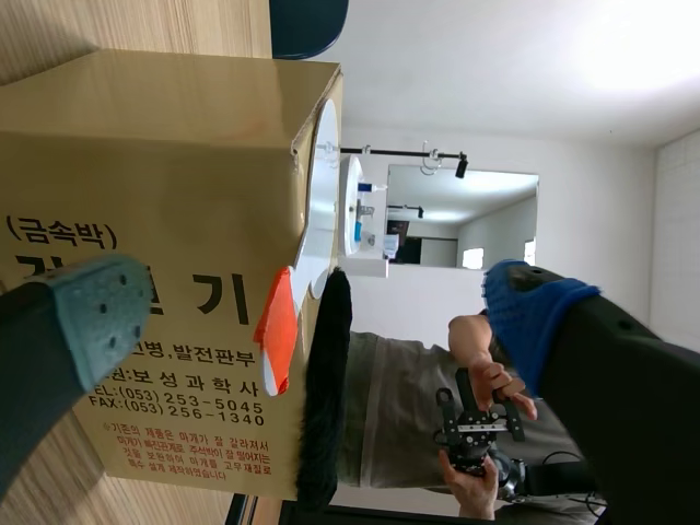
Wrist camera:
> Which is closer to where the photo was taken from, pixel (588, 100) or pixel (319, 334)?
pixel (319, 334)
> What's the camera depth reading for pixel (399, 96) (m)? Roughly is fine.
2.1m
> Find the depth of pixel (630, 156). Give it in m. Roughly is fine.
2.4m
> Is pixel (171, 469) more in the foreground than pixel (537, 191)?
yes
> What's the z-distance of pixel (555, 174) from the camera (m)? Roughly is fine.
2.4m
